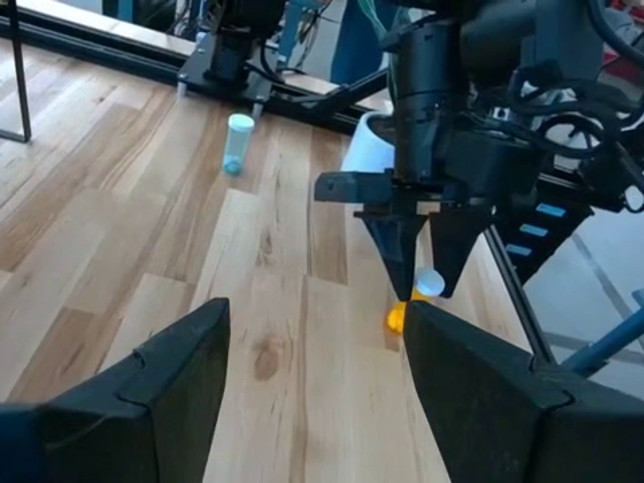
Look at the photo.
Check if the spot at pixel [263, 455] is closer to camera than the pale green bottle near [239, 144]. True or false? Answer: true
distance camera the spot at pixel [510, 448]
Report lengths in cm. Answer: About 6.8 centimetres from the camera.
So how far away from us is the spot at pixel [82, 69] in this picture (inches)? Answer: The camera is 21.9 inches from the spot at pixel [82, 69].
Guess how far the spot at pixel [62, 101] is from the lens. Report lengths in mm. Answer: Roughly 485 millimetres.
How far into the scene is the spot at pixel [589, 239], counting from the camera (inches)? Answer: I'd estimate 104.4 inches.
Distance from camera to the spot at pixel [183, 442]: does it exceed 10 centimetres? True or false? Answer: false
